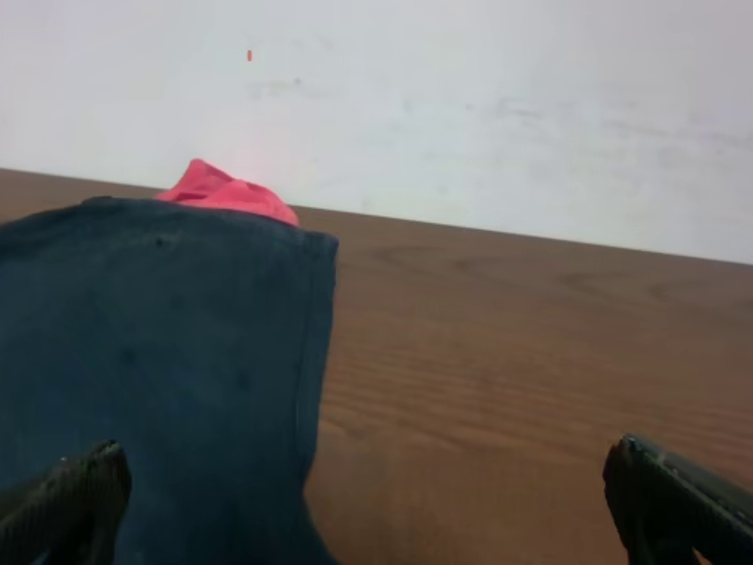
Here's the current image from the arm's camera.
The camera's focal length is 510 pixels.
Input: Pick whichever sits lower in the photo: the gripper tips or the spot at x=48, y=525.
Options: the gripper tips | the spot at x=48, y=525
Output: the spot at x=48, y=525
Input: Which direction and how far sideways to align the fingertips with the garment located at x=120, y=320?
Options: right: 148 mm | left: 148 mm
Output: left: 148 mm
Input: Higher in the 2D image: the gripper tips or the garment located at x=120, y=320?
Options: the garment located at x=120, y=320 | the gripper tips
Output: the garment located at x=120, y=320
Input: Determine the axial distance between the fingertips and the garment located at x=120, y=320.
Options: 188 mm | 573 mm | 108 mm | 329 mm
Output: 188 mm
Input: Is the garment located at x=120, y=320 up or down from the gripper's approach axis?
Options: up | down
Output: down
